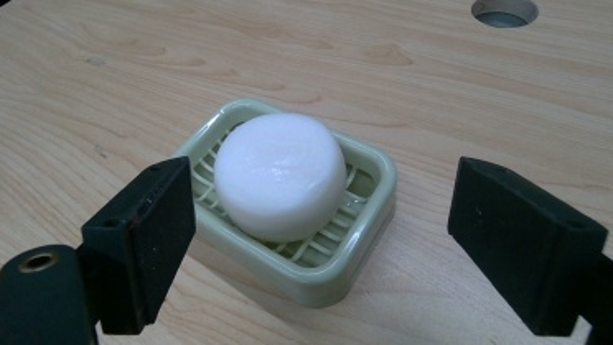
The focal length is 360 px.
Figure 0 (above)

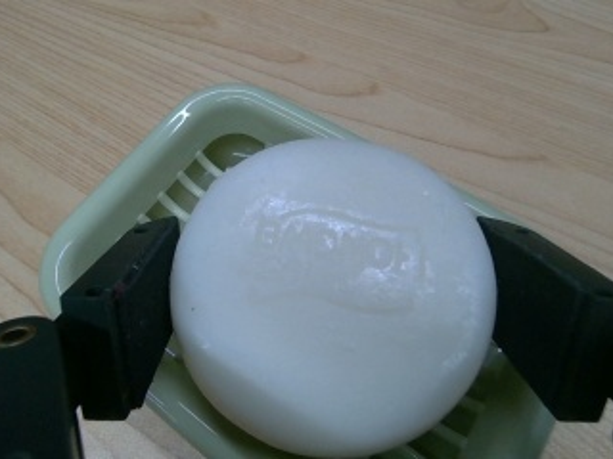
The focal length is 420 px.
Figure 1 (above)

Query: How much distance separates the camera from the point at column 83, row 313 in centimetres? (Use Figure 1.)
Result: 6.3
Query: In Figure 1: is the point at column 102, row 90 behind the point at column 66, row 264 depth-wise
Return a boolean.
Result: true
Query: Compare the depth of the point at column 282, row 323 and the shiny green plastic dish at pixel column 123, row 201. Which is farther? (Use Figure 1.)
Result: shiny green plastic dish at pixel column 123, row 201
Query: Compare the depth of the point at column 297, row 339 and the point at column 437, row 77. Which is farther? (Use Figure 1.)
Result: point at column 437, row 77
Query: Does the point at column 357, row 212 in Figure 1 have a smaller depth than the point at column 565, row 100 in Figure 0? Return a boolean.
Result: true
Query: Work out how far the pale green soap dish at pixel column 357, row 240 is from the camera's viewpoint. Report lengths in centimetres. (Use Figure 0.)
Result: 16.7
